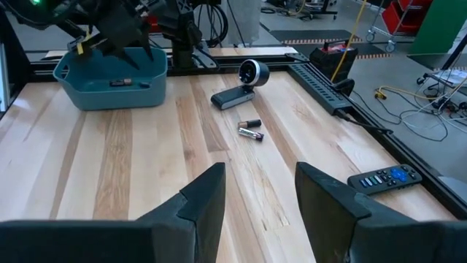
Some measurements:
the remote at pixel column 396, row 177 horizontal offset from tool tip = Right by 26.3 centimeters.
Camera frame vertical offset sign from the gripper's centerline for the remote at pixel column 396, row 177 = Down.
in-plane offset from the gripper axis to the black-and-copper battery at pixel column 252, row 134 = Right by 1.9 centimeters, then down by 11.2 centimeters.
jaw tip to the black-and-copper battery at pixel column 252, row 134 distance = 36.0 centimeters.
